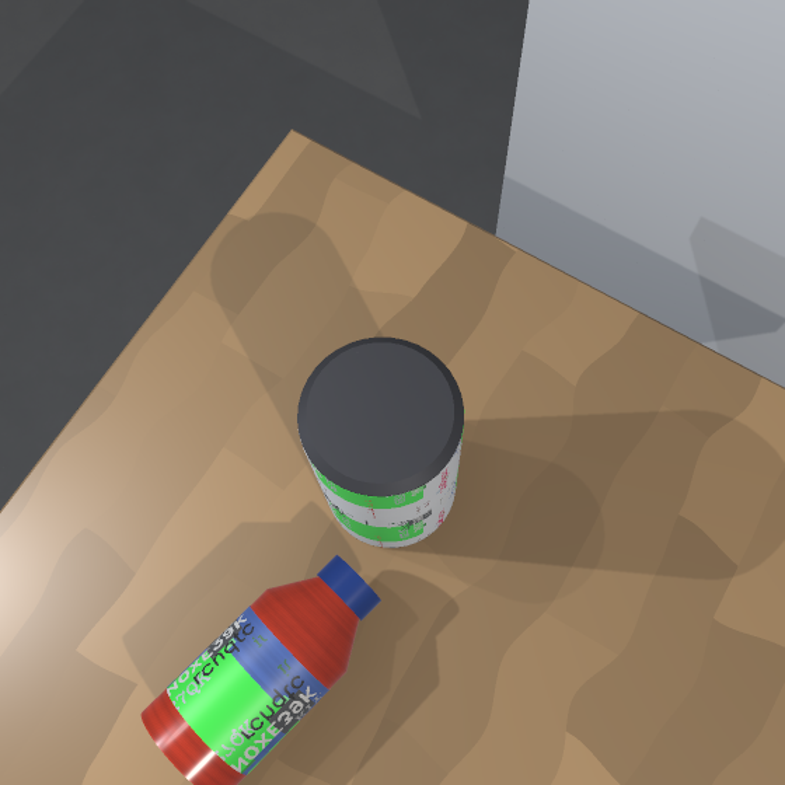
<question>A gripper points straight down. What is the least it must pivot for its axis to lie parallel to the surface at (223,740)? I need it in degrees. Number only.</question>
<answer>64</answer>
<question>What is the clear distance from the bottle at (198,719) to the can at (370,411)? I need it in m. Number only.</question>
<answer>0.014</answer>
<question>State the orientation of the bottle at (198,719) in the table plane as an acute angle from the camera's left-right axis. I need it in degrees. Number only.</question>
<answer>45</answer>
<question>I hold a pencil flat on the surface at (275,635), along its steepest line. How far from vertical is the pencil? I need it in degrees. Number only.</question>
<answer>81</answer>
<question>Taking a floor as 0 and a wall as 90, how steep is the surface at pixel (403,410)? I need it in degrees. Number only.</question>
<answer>0</answer>
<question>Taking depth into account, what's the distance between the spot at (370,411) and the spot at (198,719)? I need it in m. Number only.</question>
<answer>0.153</answer>
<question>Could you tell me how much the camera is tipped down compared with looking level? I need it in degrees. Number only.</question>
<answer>71</answer>
